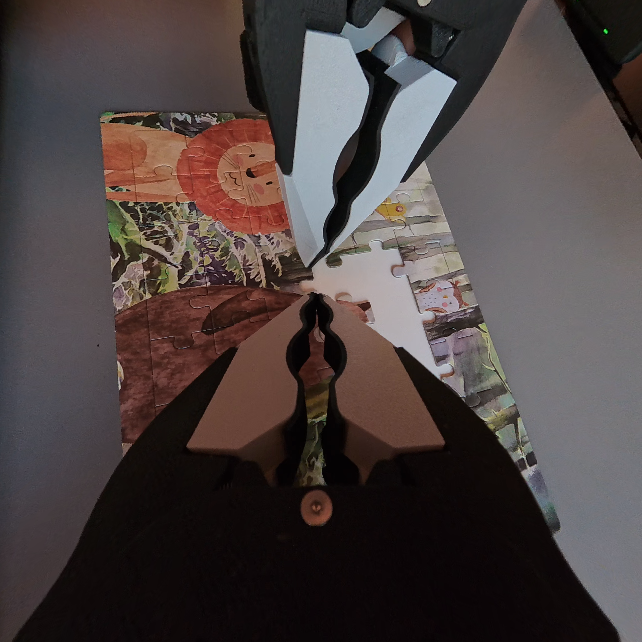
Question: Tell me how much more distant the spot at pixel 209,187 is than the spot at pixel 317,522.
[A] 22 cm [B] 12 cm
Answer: [B]

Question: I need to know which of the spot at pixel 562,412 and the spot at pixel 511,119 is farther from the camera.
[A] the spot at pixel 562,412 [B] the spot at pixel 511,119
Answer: [B]

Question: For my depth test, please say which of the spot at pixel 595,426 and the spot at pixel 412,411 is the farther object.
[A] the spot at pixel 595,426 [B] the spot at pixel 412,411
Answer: [A]

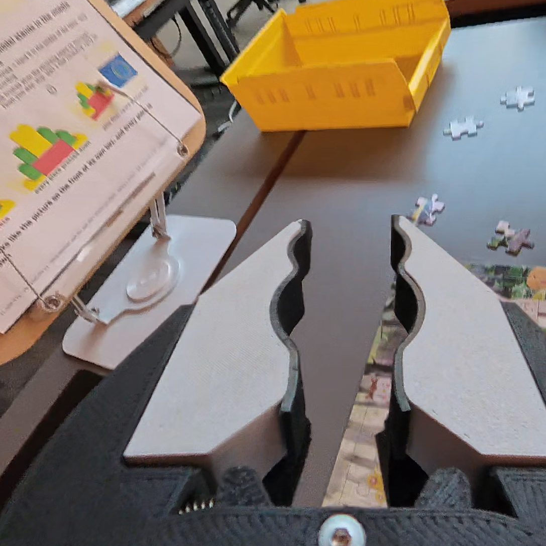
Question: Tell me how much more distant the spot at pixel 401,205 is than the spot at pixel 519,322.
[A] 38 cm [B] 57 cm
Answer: [A]

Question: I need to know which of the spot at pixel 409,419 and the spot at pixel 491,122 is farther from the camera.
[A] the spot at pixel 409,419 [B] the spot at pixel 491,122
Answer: [B]

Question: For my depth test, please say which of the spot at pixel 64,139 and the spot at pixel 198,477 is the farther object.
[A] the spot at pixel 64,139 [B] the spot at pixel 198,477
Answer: [A]

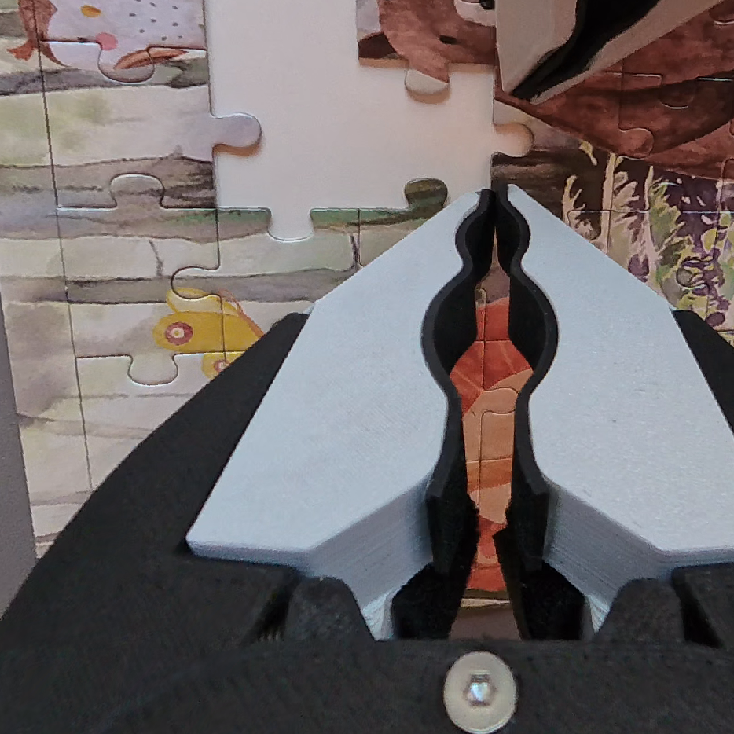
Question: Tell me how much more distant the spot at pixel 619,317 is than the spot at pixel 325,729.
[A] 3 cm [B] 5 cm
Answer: [A]

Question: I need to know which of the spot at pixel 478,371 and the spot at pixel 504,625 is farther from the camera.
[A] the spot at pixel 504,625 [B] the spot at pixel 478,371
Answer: [A]

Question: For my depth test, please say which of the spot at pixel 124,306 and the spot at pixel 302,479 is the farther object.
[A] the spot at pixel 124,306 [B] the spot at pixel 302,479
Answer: [A]

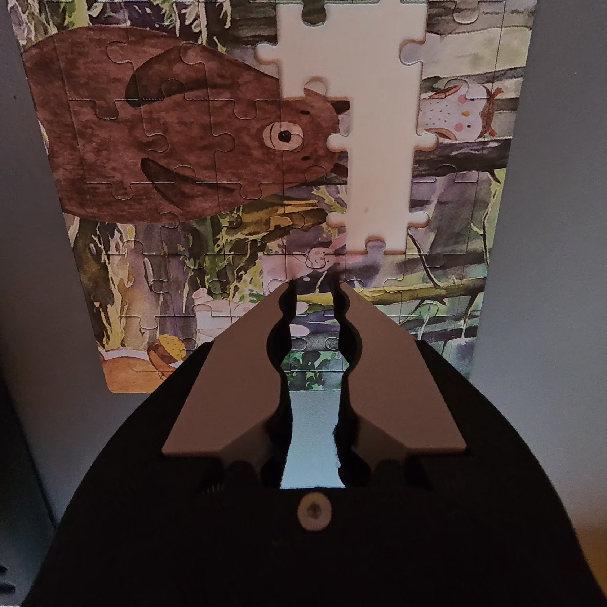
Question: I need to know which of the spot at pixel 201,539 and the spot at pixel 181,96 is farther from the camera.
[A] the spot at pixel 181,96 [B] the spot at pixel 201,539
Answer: [A]

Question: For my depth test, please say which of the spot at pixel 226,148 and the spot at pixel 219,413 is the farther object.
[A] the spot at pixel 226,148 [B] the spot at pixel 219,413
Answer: [A]

